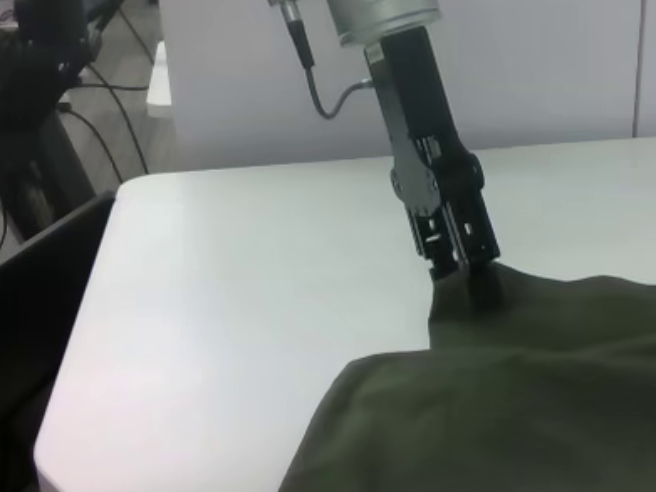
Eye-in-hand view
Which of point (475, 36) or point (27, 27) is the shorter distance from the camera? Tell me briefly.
The closer one is point (475, 36).

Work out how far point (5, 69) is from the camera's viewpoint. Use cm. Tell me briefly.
163.0 cm.

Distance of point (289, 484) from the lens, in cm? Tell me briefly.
Close to 43.5 cm.

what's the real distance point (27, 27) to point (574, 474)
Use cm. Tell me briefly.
The distance is about 129.9 cm.

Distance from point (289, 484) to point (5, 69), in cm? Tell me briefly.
They're about 134.1 cm apart.

